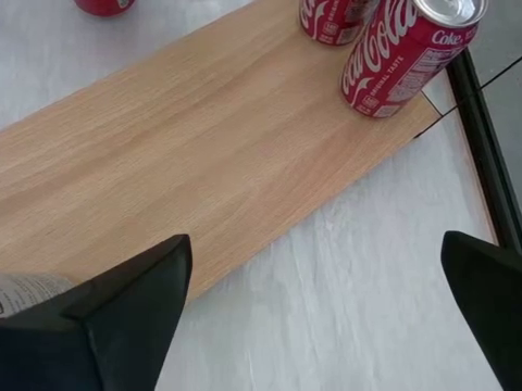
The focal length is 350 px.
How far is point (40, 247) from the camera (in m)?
0.26
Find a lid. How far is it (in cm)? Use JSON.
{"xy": [452, 17], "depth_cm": 21.3}
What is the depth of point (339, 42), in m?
0.32
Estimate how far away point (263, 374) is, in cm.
30.5
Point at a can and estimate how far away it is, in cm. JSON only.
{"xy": [421, 30], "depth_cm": 21.9}
